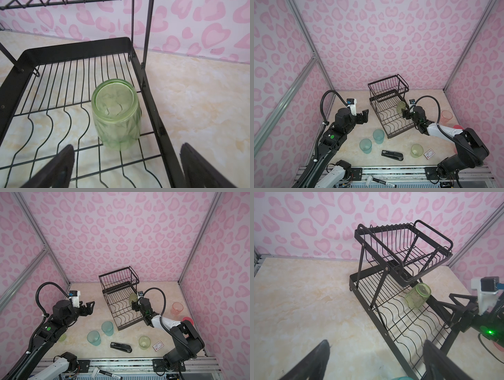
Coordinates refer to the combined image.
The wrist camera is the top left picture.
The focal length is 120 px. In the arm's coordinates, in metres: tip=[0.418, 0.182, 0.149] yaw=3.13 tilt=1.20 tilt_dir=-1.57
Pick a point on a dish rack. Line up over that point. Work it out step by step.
Dish rack: at (75, 51)
Where the gripper would land: (129, 174)
Gap right in the image ≈ -0.149 m
Gap up in the image ≈ 0.257 m
Image right, in the arm's axes = (cos(yaw), sin(yaw)) = (cos(3.13), sin(3.13)) = (-1.000, 0.012)
Image up, in the arm's axes = (-sin(yaw), cos(yaw)) = (-0.012, -1.000)
Move = gap right · image right + gap up · image up = -0.149 · (-1.000, 0.012) + 0.257 · (-0.012, -1.000) = (0.146, -0.259) m
Goal = tip + move = (0.418, 0.182) + (0.146, -0.259) = (0.564, -0.077) m
Distance to move = √(0.146² + (-0.259)²) = 0.297 m
Lined up already (within 0.02 m)? 0.297 ≥ 0.02, so no
